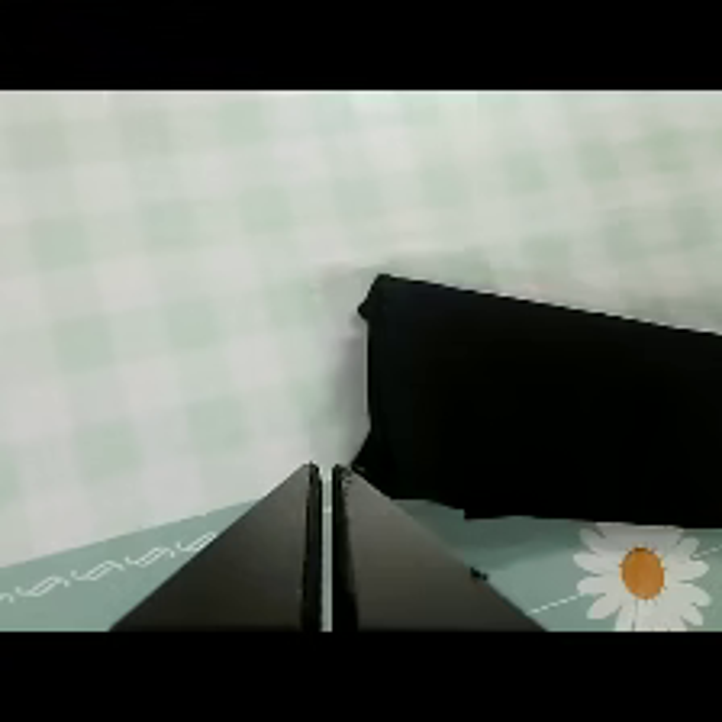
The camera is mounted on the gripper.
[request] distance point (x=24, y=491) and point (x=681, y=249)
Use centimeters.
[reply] I get 57.4 centimeters.
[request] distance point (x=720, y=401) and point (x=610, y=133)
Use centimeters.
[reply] I get 25.7 centimeters.
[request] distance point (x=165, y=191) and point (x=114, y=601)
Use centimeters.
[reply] I get 29.6 centimeters.
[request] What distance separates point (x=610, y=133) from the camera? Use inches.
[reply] Close to 27.5 inches.
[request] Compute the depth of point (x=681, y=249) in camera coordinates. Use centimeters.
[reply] Looks like 68.8 centimeters.
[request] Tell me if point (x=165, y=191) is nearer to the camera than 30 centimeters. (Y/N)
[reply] N
